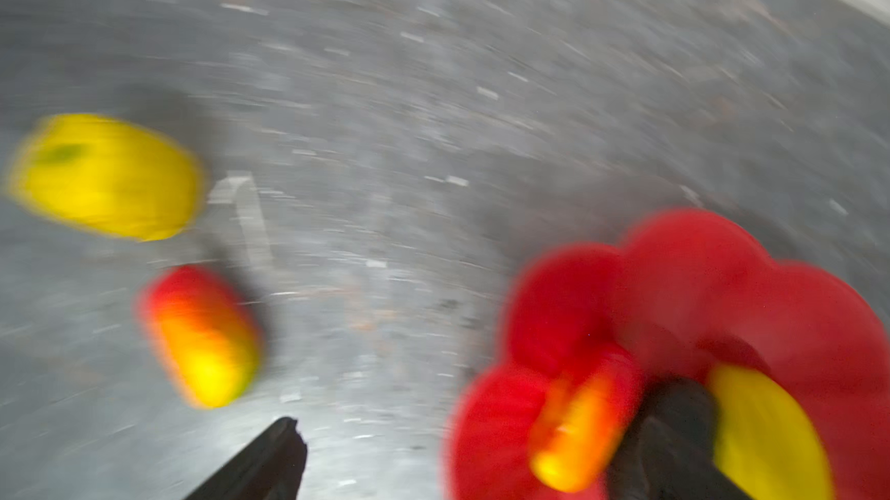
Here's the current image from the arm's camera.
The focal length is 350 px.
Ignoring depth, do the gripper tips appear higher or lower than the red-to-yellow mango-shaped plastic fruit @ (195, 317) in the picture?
In the picture, the gripper tips appear lower than the red-to-yellow mango-shaped plastic fruit @ (195, 317).
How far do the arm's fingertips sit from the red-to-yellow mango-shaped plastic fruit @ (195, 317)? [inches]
About 7.5in.
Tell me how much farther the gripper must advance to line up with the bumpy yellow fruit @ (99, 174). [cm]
11.5cm ahead.
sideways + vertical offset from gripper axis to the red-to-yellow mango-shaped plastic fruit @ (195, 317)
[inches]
Move 6.3in to the left and 1.6in down.
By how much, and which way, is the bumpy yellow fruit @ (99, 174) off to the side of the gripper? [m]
Looks like 0.195m to the left.
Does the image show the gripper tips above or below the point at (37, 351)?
In the image, the gripper tips are below the point at (37, 351).
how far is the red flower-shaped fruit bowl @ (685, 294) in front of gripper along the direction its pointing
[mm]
117mm forward.
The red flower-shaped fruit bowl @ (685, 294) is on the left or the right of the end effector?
Right, I think.
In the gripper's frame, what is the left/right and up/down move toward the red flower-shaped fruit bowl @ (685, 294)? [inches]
Go 5.3in to the right and 1.7in down.
